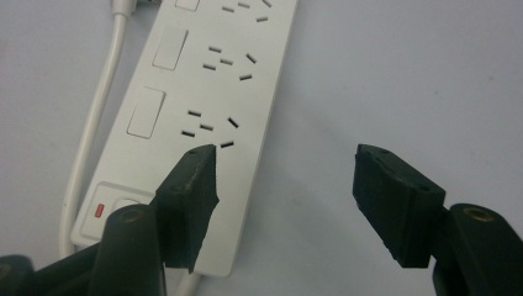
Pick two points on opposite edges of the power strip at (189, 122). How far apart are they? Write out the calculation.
Actual span: about 8.4 cm
Endpoints: (121, 106), (263, 141)
Apparent span = sqrt((263 - 121)^2 + (141 - 106)^2) = 146 px
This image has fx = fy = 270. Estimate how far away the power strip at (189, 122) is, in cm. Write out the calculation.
Distance = focal length * actual span / apparent span = 270 * 8.4 / 146 = 15.5 cm
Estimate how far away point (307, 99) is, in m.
0.193
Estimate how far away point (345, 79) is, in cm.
19.9
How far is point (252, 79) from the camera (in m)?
0.166
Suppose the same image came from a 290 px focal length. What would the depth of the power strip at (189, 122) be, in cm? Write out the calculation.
Distance = focal length * actual span / apparent span = 290 * 8.4 / 146 = 16.7 cm
